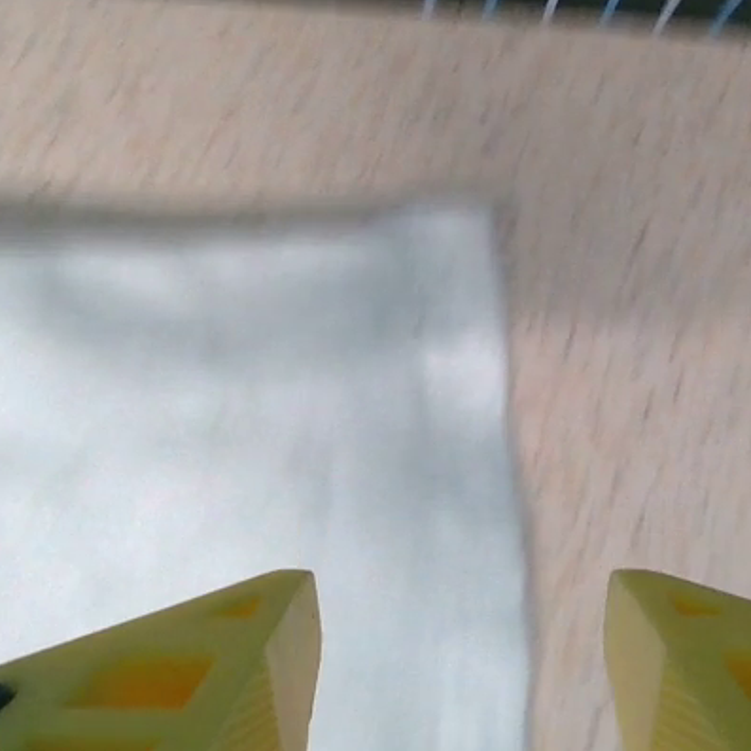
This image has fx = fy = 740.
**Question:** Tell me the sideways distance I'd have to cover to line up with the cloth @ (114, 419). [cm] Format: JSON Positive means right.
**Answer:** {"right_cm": -8.5}

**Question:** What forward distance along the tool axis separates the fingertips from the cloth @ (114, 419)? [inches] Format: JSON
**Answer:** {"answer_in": 3.3}

